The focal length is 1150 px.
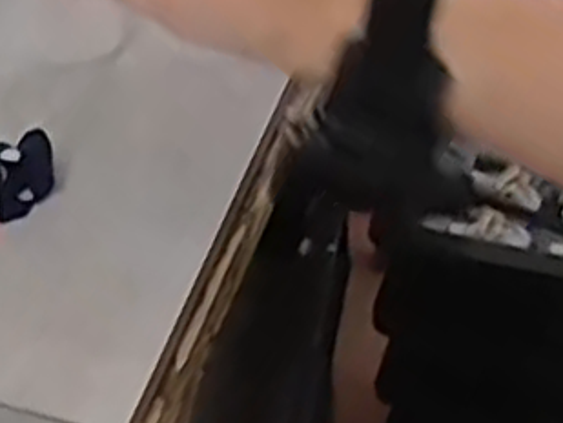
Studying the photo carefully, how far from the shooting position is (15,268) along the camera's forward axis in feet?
1.378

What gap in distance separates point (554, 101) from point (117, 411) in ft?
0.561

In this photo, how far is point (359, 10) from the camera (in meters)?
0.367

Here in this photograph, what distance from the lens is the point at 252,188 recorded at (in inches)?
17.55

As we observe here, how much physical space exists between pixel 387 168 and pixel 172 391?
0.110 meters

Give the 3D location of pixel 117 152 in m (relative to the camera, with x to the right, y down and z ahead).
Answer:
(-0.066, -0.024, 0.464)

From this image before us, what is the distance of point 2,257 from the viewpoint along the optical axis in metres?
0.424

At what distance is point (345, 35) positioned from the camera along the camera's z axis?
0.365 metres

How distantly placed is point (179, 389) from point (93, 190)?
9.5 cm

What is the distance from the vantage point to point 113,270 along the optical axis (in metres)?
0.418

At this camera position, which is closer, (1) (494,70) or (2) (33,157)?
(1) (494,70)

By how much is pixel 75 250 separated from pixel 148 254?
2.8 cm

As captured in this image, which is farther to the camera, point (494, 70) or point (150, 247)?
point (150, 247)

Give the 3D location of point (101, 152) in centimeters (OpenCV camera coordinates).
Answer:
(-7.3, -2.4, 46.3)

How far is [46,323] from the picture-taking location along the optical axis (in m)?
0.403

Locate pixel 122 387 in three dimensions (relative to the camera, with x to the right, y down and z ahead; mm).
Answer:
(-53, 59, 383)

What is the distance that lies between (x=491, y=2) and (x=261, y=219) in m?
0.126

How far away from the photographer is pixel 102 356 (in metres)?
0.392

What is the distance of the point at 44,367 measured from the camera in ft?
1.282

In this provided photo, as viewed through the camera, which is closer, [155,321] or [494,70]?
[494,70]
